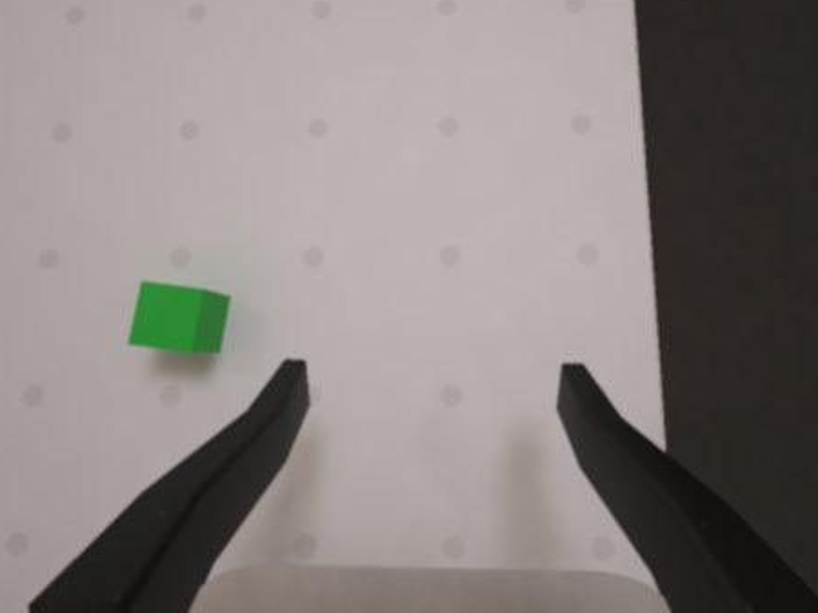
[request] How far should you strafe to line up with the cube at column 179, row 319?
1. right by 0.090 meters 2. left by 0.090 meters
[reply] 2
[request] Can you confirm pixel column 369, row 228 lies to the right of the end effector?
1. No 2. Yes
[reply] 1
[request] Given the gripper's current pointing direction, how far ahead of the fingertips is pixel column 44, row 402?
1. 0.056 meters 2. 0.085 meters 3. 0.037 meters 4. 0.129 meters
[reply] 3
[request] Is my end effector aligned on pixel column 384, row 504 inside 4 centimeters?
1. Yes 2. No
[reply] 2
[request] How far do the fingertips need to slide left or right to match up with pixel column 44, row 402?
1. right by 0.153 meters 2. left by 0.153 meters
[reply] 2
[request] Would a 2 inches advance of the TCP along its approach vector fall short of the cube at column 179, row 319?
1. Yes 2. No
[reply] 2
